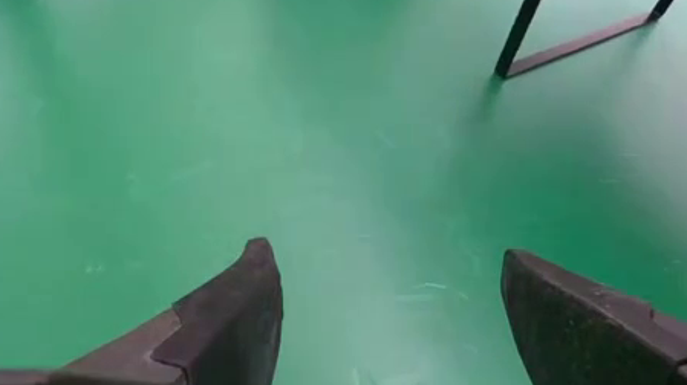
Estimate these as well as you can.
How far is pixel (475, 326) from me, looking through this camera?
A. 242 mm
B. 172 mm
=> A
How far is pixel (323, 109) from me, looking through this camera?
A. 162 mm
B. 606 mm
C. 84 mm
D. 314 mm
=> D
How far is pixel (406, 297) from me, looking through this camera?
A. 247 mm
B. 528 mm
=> A
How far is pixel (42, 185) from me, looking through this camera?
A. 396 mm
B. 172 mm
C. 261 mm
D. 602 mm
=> C
